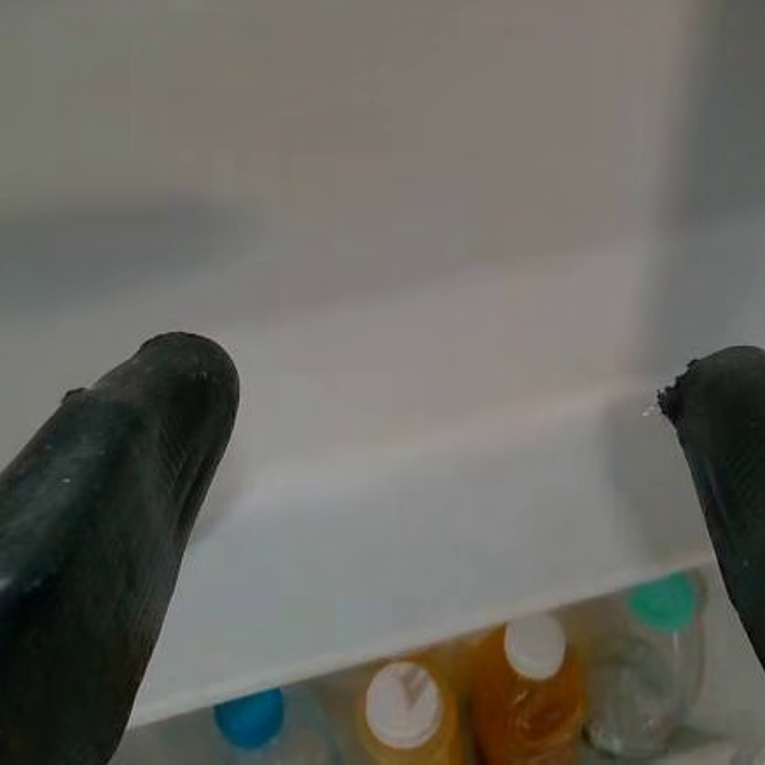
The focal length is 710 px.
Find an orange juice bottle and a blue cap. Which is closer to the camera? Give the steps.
Orange juice bottle: pixel (409, 704), depth ~ 34.8 cm
Blue cap: pixel (248, 722), depth ~ 31.6 cm
Compare the depths: 31.6 < 34.8
Closer to the camera: blue cap
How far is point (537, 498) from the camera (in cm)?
24.5
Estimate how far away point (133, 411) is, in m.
0.07
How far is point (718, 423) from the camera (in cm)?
8.7
